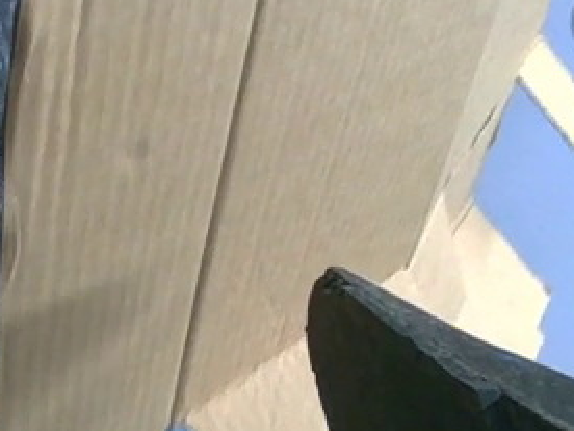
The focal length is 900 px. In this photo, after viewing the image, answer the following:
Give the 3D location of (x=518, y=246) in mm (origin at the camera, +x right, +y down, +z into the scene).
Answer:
(189, 25, 840)

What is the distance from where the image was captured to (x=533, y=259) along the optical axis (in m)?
0.84

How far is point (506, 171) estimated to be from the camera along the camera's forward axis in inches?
32.36

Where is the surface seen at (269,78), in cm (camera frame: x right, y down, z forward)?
(-0.3, -2.3, 15.7)

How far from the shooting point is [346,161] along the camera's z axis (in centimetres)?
19.8

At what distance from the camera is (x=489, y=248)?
37.6 centimetres

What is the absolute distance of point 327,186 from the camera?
195 mm

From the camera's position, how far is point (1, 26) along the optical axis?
2.103ft

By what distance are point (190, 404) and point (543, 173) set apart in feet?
2.20

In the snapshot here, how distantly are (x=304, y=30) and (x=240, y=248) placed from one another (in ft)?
0.14

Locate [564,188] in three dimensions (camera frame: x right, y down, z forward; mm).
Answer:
(222, -24, 825)

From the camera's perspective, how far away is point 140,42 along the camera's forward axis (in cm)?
12.4

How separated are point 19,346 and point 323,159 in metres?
0.08

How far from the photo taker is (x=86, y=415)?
161mm

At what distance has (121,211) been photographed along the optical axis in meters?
0.14

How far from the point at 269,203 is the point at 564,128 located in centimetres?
23.7

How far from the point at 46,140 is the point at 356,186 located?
102 millimetres
